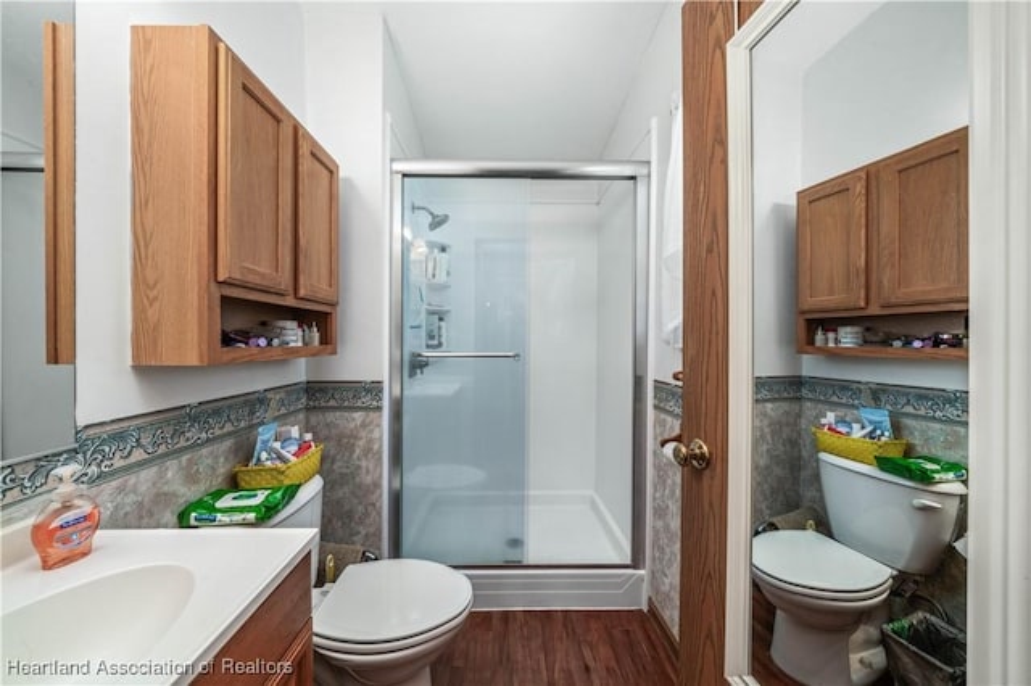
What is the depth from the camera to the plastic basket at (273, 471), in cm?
131.0
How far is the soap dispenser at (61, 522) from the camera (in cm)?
73.6
